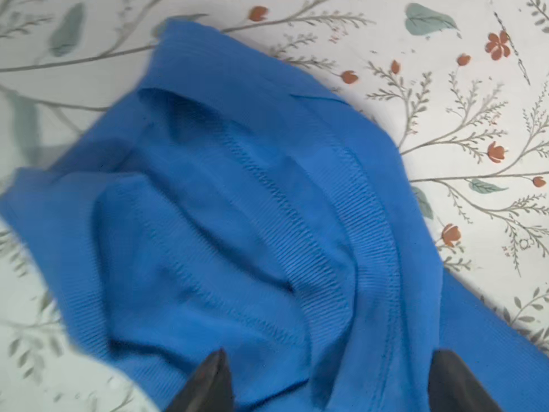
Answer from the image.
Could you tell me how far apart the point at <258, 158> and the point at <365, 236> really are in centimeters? 7.1
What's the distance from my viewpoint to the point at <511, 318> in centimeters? 21.2
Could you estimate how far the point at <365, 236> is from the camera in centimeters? 20.6
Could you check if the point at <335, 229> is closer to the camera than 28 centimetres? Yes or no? Yes
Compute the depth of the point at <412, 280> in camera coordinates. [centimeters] 20.2
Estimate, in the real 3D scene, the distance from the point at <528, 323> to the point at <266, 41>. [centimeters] 21.9
